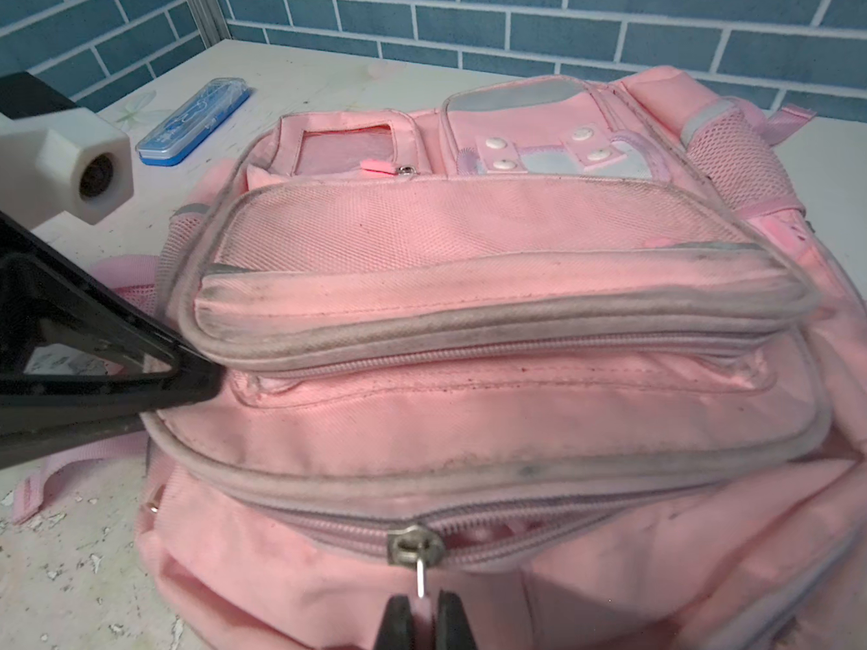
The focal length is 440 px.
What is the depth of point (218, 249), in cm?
17.4
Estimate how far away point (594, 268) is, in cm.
13.7
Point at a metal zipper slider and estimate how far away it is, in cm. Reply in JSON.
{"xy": [415, 545], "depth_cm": 10.3}
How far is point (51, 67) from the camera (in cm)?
56.2
